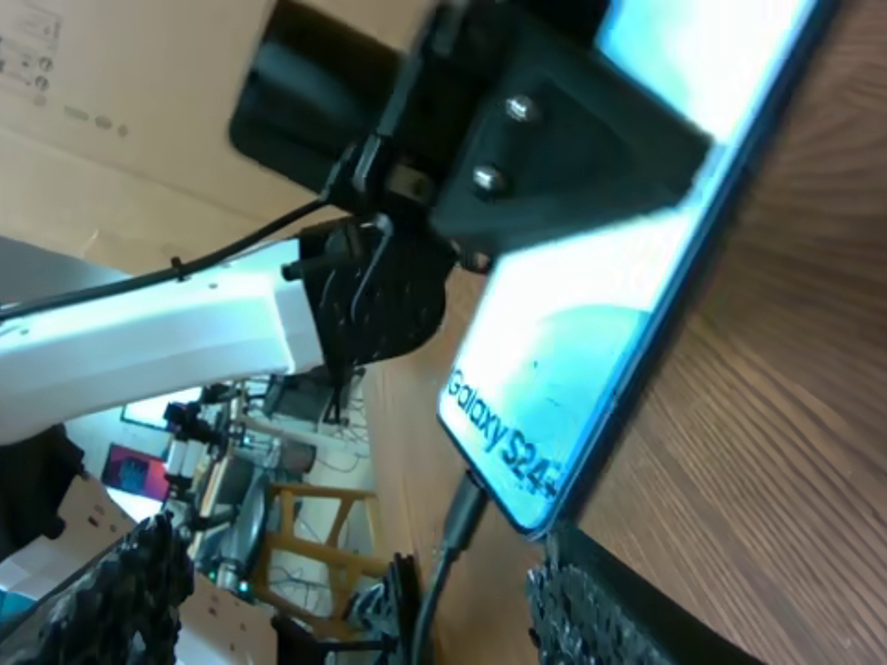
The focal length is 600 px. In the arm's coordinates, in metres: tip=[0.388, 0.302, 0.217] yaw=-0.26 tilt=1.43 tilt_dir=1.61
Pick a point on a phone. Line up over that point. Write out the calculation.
Phone: at (527, 340)
Going straight down, the gripper lands: right of the picture
Offset right in the picture ~ 0.002 m
Offset up in the picture ~ 0.065 m
Picture right, in the arm's axes = (cos(yaw), sin(yaw)) = (cos(-0.26), sin(-0.26)) = (0.966, -0.257)
Picture up, in the arm's axes = (-sin(yaw), cos(yaw)) = (0.257, 0.966)
Move = offset right * picture right + offset up * picture up = 0.002 * (0.966, -0.257) + 0.065 * (0.257, 0.966) = (0.019, 0.062) m
Target = tip + move = (0.388, 0.302) + (0.019, 0.062) = (0.407, 0.364) m
Distance to move = sqrt(0.019**2 + 0.062**2) = 0.065 m
Lined up already (within 0.02 m)? 0.065 >= 0.02, so no
